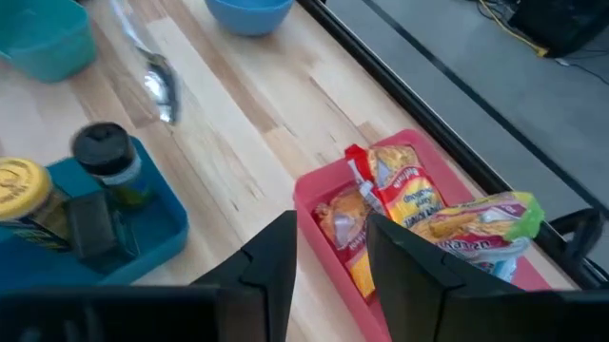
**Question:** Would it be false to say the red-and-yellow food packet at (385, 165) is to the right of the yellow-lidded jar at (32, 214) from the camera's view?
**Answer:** No.

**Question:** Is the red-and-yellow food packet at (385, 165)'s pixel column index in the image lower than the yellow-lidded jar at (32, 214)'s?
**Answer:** No.

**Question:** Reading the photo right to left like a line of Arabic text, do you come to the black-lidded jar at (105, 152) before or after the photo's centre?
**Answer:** After.

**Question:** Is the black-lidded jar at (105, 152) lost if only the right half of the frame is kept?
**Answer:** Yes.

